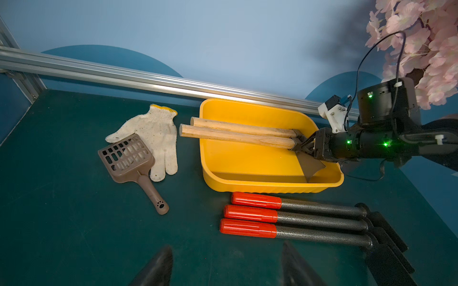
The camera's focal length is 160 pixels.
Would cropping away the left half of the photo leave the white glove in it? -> No.
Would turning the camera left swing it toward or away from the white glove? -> Toward.
